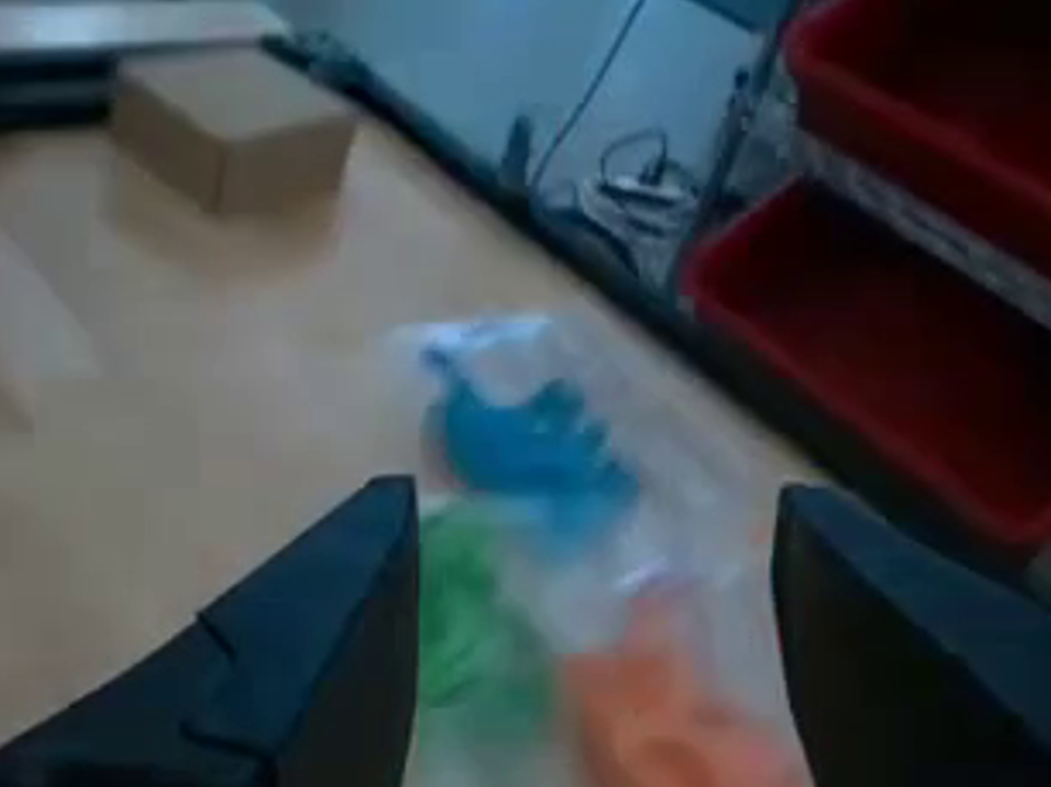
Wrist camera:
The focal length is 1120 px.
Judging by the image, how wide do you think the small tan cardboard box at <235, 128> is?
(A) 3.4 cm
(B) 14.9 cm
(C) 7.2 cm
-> B
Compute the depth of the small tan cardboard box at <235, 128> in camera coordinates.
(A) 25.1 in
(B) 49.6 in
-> A
